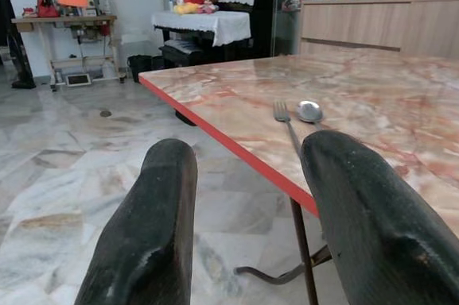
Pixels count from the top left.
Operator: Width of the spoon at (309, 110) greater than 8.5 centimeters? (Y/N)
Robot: N
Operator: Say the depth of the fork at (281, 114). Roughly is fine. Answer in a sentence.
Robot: In this image, the depth of the fork at (281, 114) is roughly 51 centimeters.
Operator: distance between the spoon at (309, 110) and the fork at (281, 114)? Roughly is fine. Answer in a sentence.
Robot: Taking depth into account, the spoon at (309, 110) and the fork at (281, 114) are 5 centimeters apart.
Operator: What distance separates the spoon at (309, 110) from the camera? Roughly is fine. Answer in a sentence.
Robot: The photo places the spoon at (309, 110) at a depth of 48 centimeters.
